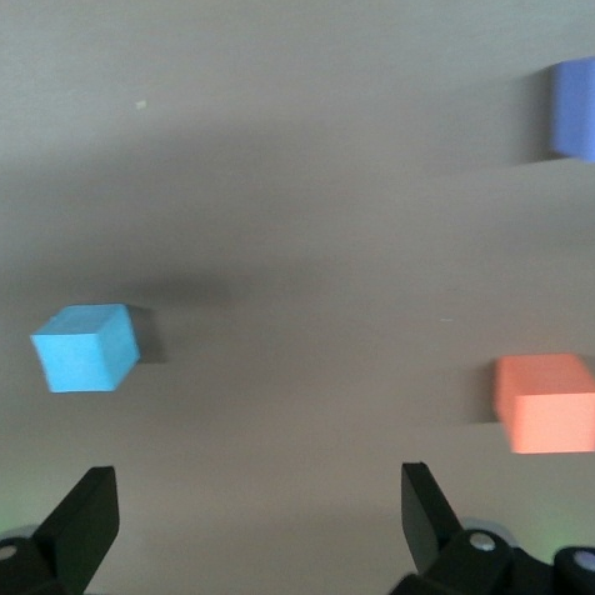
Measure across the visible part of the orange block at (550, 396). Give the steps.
Real size ~ 8.2 cm
Endpoints: (549, 355), (552, 451)
Size in pixels = sqrt((552 - 549)**2 + (451 - 355)**2) = 96 px
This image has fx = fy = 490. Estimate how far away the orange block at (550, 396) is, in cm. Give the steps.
Depth = focal length * real size / size in pixels = 490 * 8.2 / 96 = 41.9 cm
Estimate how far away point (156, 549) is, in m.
0.607
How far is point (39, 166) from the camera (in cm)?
40.6
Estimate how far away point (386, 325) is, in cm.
43.7
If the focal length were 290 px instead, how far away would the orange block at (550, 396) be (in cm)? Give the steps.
Depth = focal length * real size / size in pixels = 290 * 8.2 / 96 = 24.8 cm
